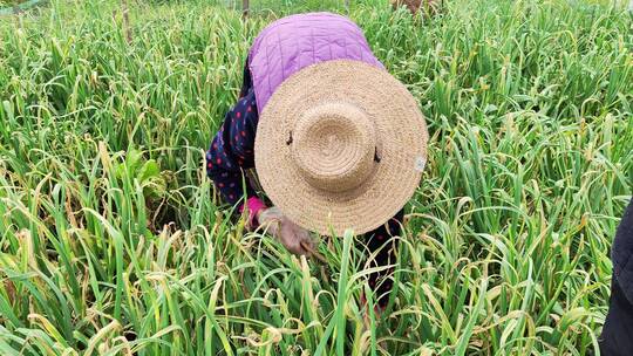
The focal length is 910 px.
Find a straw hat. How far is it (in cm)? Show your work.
Pixel: (341, 146)
Edge pixels: (297, 221), (383, 72)
Size in the image = √((383 - 297)² + (221 - 72)²) = 172 px
Real size ≈ 44.4 cm
Depth = focal length · real size / size in the image = 910 · 44.4 / 172 = 234.9 cm
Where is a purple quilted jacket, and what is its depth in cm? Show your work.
Pixel: (303, 48)
Edge pixels: (249, 67), (360, 29)
Size in the image = √((360 - 249)² + (67 - 29)²) = 117 px
Real size ≈ 34.1 cm
Depth = focal length · real size / size in the image = 910 · 34.1 / 117 = 265.2 cm
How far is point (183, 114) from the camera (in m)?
3.562
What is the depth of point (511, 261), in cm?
256.1
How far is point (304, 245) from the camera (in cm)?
258.6
